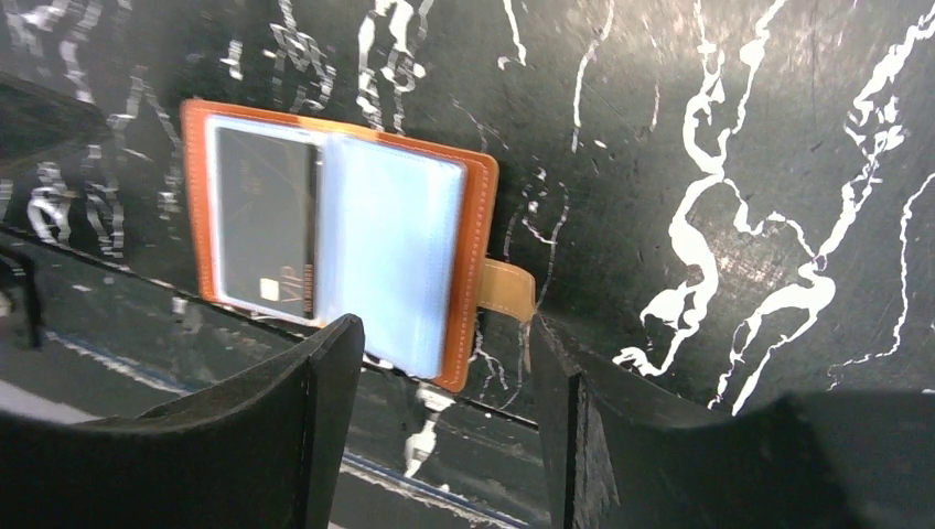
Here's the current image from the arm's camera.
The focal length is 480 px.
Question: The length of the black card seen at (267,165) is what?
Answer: 8.4 centimetres

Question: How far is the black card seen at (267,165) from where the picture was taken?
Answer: 21.5 centimetres

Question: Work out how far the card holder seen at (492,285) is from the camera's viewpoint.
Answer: 21.6 centimetres

